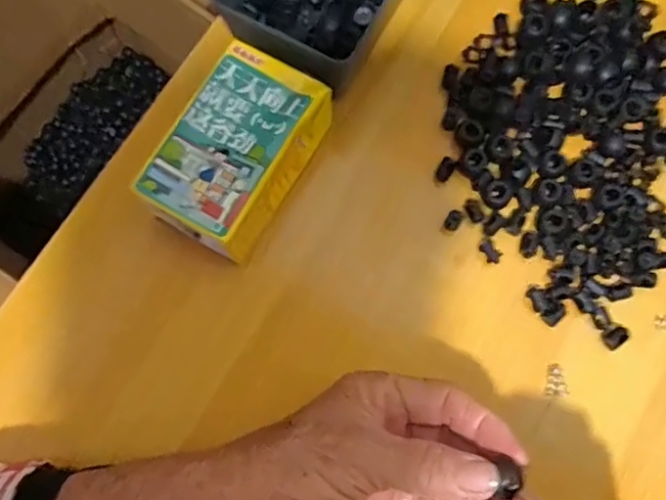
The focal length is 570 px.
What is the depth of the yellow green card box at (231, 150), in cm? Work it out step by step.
Edge pixels: (289, 66), (182, 232)
Real size: about 11.3 cm
Size in the image = sqrt((289 - 182)^2 + (232 - 66)^2) = 197 px
Depth = focal length * real size / size in the image = 570 * 11.3 / 197 = 32.7 cm
